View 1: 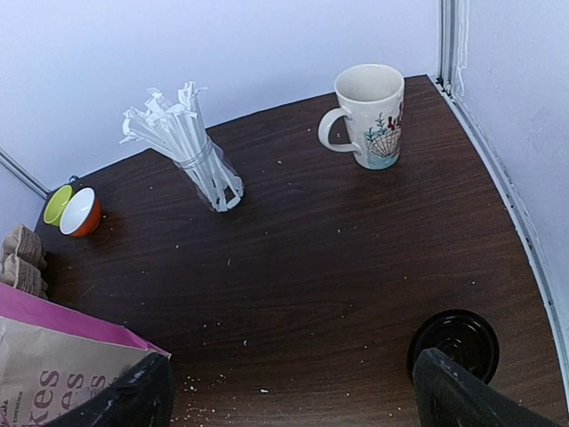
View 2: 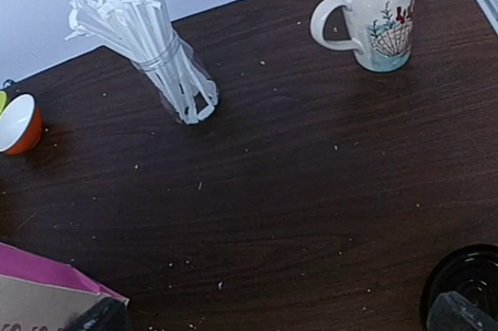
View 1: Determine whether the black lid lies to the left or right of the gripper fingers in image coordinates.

right

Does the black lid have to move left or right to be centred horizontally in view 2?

left

